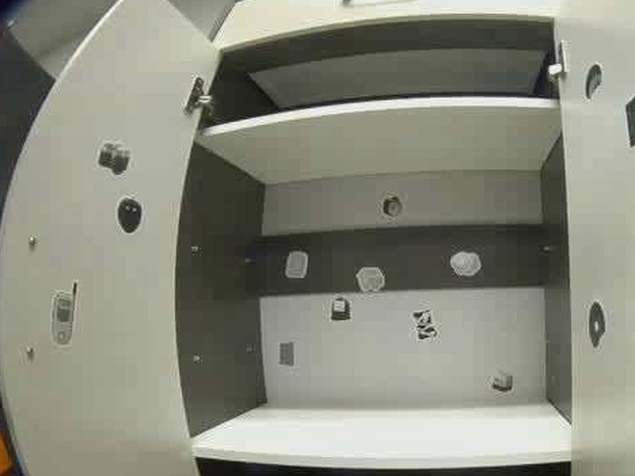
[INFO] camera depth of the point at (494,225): 69.5 cm
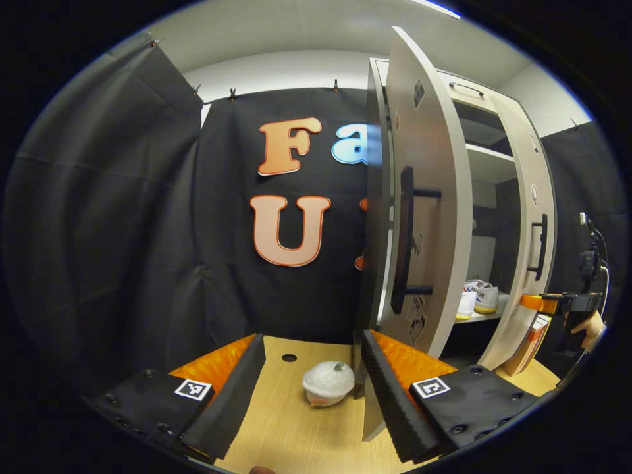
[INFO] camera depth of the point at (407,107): 24.1 cm
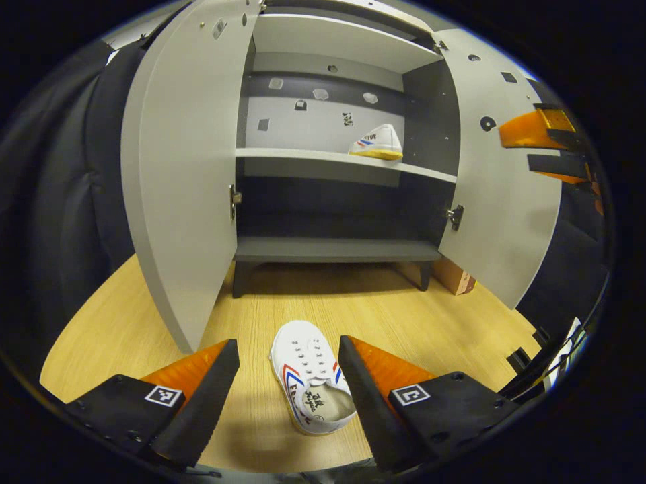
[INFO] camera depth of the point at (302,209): 62.0 cm
